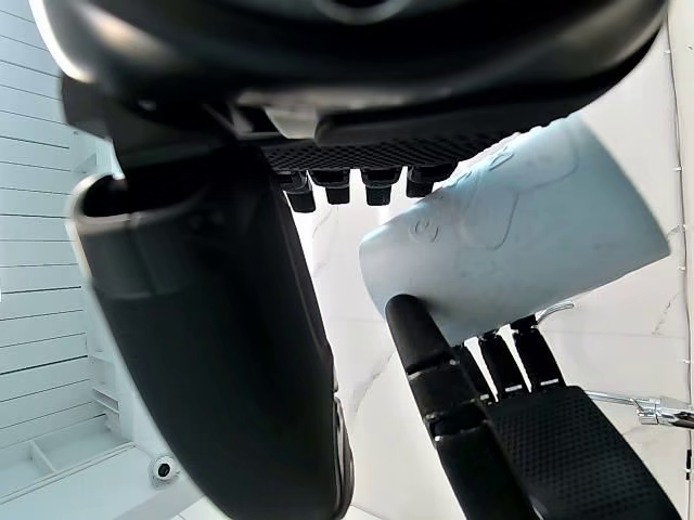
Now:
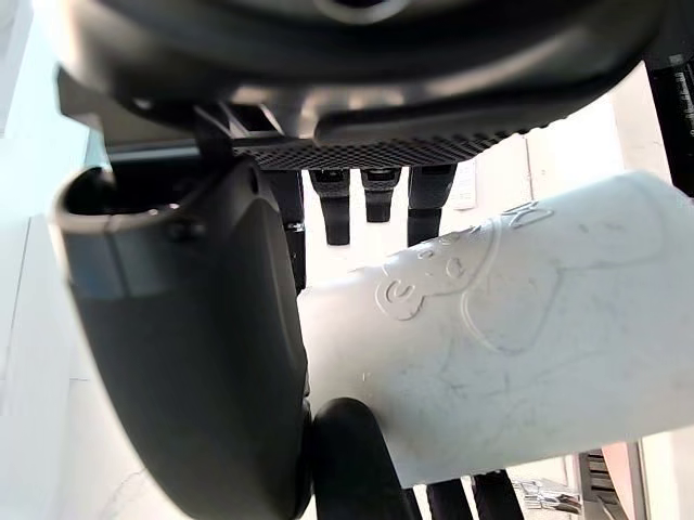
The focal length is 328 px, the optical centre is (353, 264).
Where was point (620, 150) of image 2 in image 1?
out of view
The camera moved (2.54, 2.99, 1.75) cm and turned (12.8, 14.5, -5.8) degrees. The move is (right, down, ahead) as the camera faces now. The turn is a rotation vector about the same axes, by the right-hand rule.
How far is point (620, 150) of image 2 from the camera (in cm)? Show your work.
In image 1: out of view, so can't triangulate
Estimated depth ≈ 35.0 cm
